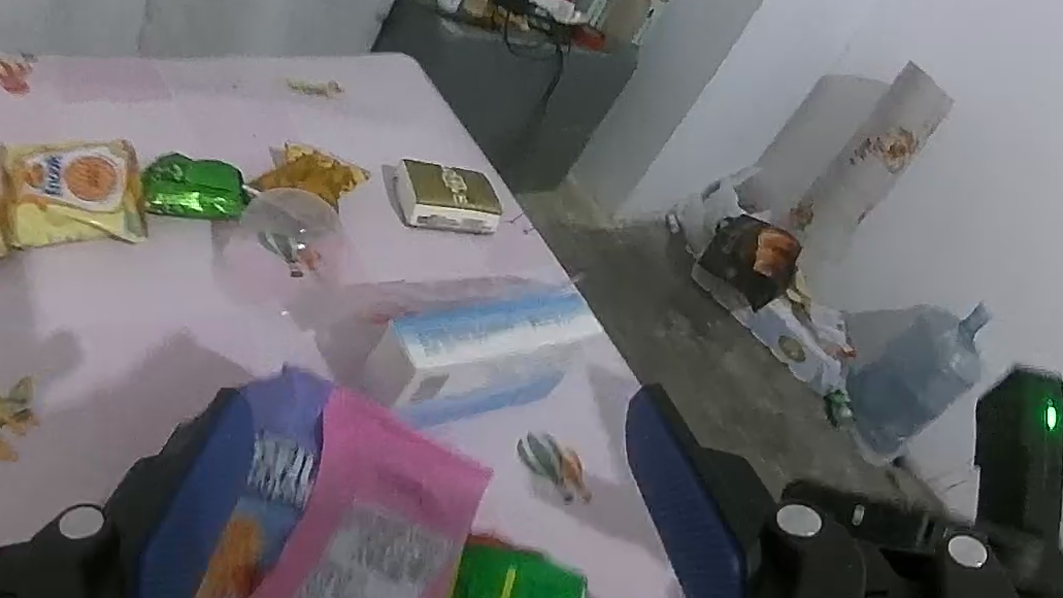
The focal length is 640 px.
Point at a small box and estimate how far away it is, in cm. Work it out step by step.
Location: (436, 198)
Edges: (396, 191), (500, 202)
Apparent span = √((500 − 396)² + (202 − 191)²) = 105 px
Actual span ≈ 8.2 cm
Depth = focal length × actual span / apparent span = 640 × 8.2 / 105 = 50.0 cm
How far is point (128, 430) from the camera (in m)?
0.272
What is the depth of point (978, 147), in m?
1.196
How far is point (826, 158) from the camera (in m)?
1.578
